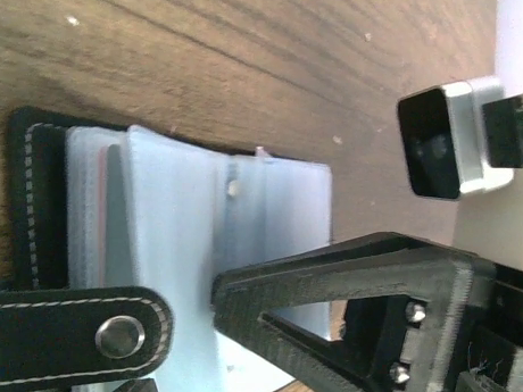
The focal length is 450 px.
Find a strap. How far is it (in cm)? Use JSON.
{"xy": [33, 340], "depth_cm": 9.3}
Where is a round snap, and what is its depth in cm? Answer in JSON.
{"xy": [119, 336], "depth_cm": 10.1}
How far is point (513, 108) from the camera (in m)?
0.14
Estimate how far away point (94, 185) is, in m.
0.12
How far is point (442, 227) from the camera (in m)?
0.44
